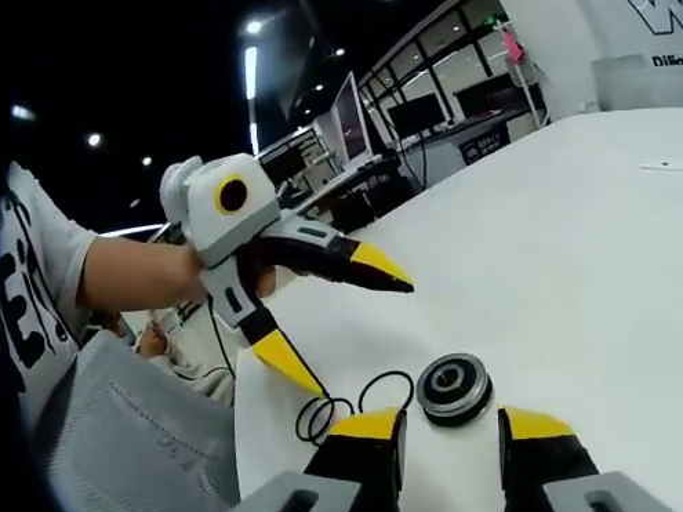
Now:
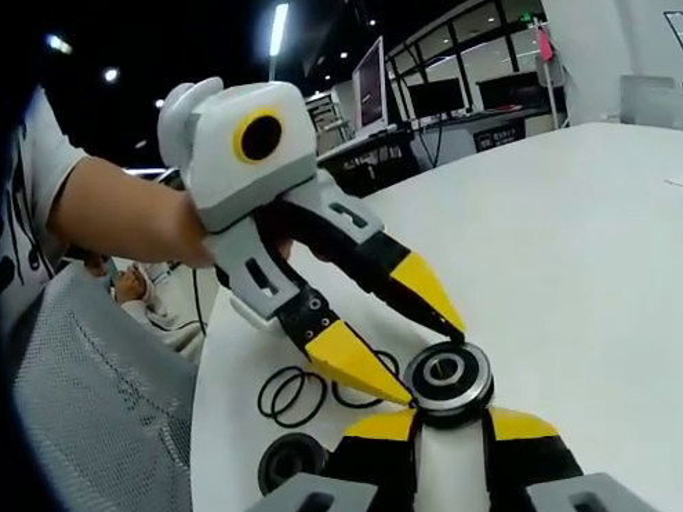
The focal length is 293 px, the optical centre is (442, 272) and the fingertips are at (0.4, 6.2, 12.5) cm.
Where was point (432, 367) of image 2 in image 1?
[438, 377]
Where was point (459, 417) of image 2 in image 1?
[462, 417]
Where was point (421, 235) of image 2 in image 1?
[418, 256]
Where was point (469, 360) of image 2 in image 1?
[468, 368]
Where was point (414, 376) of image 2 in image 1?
[424, 386]
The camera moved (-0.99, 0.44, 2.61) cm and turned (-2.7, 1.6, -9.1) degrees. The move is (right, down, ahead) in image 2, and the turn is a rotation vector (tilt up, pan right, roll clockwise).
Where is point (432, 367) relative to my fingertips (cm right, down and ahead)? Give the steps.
Same point in image 1: (438, 377)
Lens distortion: small
With the camera's turn undone = (438, 377) rotated by (2.7, -1.6, 9.1) degrees = (415, 359)
Disparity in x = 415 - 432 = -17 px
Pixels from centre = 415 - 442 = -27 px
Depth = (focal length × move right - pixels from centre × move ahead) / disparity = (293 × (-0.99) - (-27) × 2.61) / (-17) = (-290.07 - (-70.47)) / (-17) = -219.6 / (-17) = 12.9 cm
Right of the camera = (x - centre x) × depth / focal length = (432 - 442) × 12.9 / 293 = -0.4 cm
Down from the camera = (y - centre y) × depth / focal length = (367 - 272) × 12.9 / 293 = 4.2 cm
Offset = (right, down, depth) - fingertips = (-0.4, 4.2, 12.9) - (0.4, 6.2, 12.5) = (-0.8, -2.0, 0.4) cm
Between the fingers? no
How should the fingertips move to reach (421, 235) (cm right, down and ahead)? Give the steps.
Same point in image 1: (418, 256)
Lens distortion: small
With the camera's turn undone = (418, 256) rotated by (2.7, -1.6, 9.1) degrees = (414, 238)
Disparity in x = 414 - 421 = -7 px, too small to triangulate
Estimated depth ≈ 31.6 cm
Right of the camera = (x - centre x) × depth / focal length = (421 - 442) × 31.6 / 293 = -2.3 cm
Down from the camera = (y - centre y) × depth / focal length = (235 - 272) × 31.6 / 293 = -4.0 cm
Offset = (right, down, depth) - fingertips = (-2.3, -4.0, 31.6) - (0.4, 6.2, 12.5) = (-2.7, -10.2, 19.1) cm
Between the fingers? no
